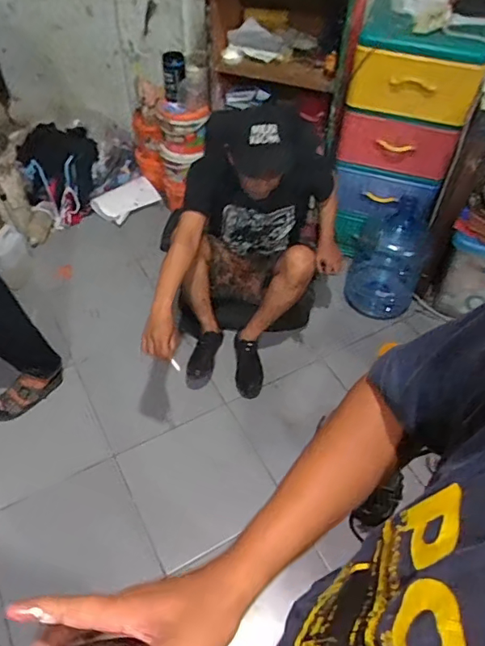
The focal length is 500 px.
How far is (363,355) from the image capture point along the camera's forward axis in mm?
1841

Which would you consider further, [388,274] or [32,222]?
[32,222]

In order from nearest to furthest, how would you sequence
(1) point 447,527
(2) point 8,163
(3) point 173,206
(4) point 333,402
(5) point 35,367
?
1. (1) point 447,527
2. (5) point 35,367
3. (4) point 333,402
4. (2) point 8,163
5. (3) point 173,206

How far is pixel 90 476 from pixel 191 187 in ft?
2.963

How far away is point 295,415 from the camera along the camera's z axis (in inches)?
66.04

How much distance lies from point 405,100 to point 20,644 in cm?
178.7

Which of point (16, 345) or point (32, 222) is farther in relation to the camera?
point (32, 222)

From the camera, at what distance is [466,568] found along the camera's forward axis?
0.250m

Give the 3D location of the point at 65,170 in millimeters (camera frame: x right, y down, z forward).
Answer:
(-757, -653, 2161)

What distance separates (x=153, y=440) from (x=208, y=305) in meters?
0.476

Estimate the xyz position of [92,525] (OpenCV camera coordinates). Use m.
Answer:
(-0.403, 0.544, 1.355)

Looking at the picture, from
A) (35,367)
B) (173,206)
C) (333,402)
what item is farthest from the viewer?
(173,206)

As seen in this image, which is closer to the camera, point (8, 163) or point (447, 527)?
point (447, 527)

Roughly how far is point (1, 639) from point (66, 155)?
1.758 meters

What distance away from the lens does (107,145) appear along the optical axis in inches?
87.59

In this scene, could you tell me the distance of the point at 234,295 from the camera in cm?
178.3

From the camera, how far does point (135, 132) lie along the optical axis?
89.63 inches

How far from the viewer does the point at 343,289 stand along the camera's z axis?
1849mm

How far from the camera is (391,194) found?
68.30 inches

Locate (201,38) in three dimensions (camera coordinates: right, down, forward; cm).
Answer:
(-15.4, -107.7, 190.5)

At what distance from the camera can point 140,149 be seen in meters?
2.279

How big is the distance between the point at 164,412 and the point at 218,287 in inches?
18.11

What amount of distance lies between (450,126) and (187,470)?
1.319 metres
